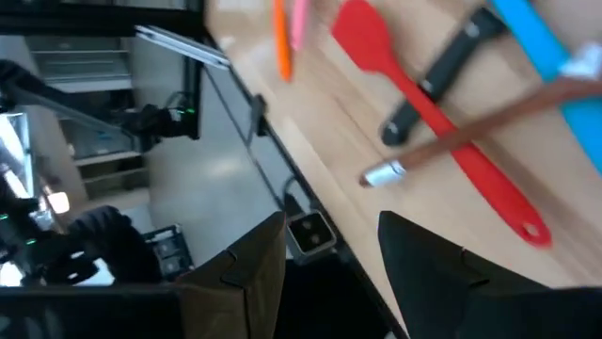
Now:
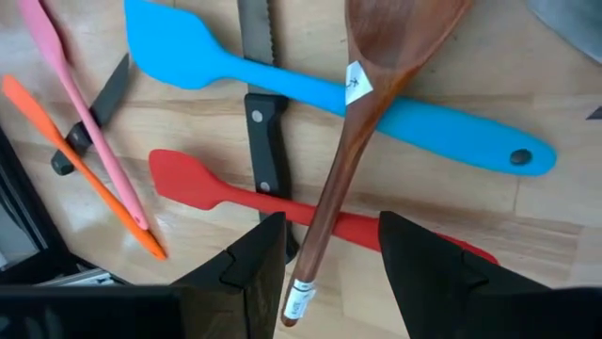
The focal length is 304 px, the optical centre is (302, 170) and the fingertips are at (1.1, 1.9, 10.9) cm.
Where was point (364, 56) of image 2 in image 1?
out of view
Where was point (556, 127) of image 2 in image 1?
out of view
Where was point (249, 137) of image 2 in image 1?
[447, 41]
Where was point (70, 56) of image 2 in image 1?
out of view
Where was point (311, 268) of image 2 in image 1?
[414, 160]
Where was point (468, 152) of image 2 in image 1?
out of view
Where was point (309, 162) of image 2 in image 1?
[474, 91]
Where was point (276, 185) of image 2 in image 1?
[435, 89]
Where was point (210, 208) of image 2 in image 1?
[367, 71]
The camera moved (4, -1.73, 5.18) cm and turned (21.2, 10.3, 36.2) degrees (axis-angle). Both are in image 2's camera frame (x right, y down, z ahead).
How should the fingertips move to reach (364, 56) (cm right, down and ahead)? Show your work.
Match in image 1: out of view, so can't triangulate
Estimated depth ≈ 10.3 cm
Right of the camera = (x − centre x) × depth / focal length = (364 − 302) × 10.3 / 304 = 2.1 cm
Down from the camera = (y − centre y) × depth / focal length = (56 − 170) × 10.3 / 304 = -3.9 cm
From the fingertips = (right, down, depth) − fingertips = (2.1, -3.9, 10.3) − (1.1, 1.9, 10.9) = (1.0, -5.8, -0.6) cm
Is that point where the fingertips would close? no
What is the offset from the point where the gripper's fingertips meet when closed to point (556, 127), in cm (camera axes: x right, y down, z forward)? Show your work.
Match in image 1: out of view, so can't triangulate
Estimated depth ≈ 10.0 cm
Right of the camera ≈ 8.5 cm
Down from the camera ≈ -1.4 cm
From the fingertips = (right, down, depth) − fingertips = (8.5, -1.4, 10.0) − (1.1, 1.9, 10.9) = (7.4, -3.3, -0.9) cm
Is that point where the fingertips would close? no
